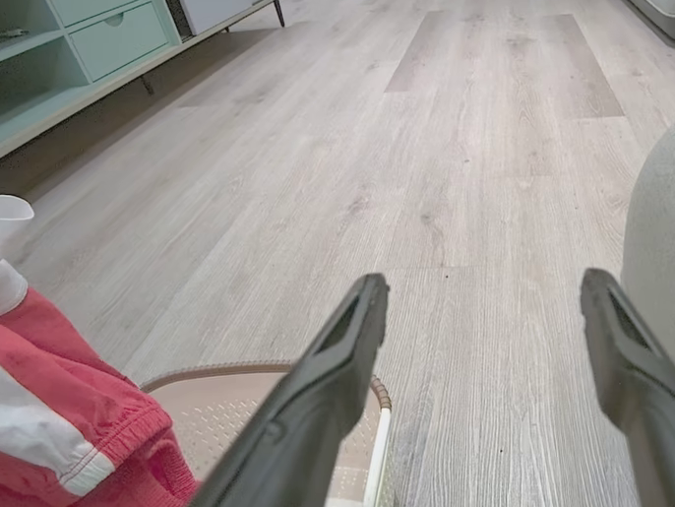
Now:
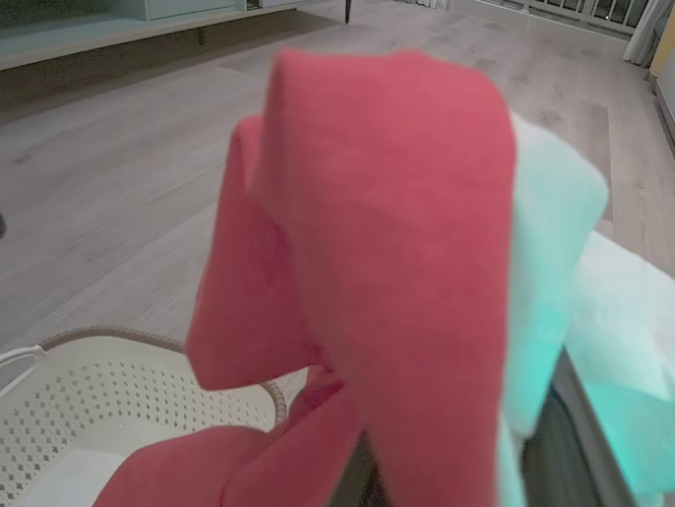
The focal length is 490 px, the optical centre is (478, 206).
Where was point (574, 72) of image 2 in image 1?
out of view
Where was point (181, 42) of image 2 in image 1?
[131, 99]
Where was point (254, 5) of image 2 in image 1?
[187, 35]
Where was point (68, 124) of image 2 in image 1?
[52, 212]
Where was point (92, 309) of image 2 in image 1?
[149, 372]
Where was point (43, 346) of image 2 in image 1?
hidden
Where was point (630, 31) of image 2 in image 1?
out of view
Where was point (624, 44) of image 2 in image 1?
out of view
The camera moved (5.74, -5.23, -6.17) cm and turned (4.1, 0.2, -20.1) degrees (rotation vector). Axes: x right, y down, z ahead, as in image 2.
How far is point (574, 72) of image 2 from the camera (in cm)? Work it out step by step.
Match in image 1: out of view, so can't triangulate
Estimated depth: about 299.1 cm
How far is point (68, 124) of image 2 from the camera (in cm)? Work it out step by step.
Match in image 1: (52, 212)
Lens distortion: too large to triangulate
Estimated depth: about 125.0 cm
